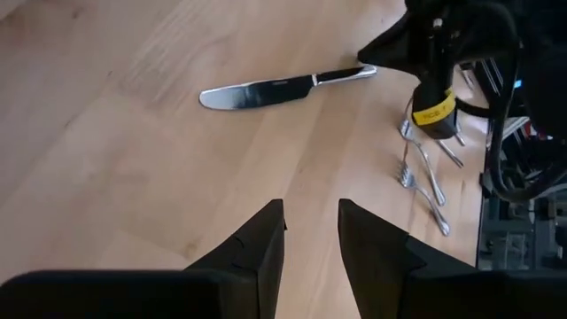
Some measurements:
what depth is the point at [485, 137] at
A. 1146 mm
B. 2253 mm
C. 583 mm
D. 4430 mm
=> C.
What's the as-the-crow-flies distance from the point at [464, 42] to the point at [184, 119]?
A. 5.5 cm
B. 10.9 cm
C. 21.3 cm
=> C.
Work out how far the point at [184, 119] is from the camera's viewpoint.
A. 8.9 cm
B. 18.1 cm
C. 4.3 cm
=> B.
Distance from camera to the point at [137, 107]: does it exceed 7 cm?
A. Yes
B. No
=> A.
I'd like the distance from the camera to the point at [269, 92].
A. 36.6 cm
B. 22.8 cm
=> B.
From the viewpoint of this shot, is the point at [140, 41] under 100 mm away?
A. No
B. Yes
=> A.
